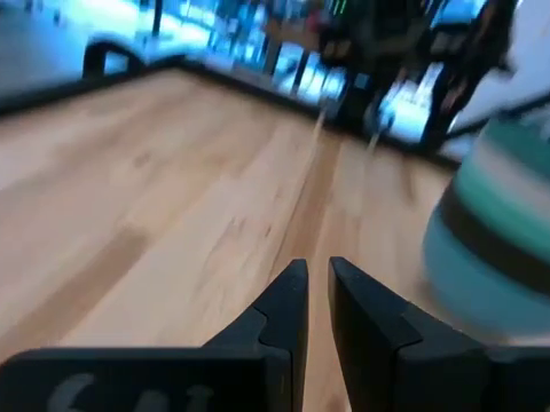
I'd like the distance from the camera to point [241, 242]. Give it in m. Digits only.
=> 0.343
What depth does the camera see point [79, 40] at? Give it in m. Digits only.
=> 3.624
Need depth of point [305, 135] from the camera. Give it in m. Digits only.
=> 0.637
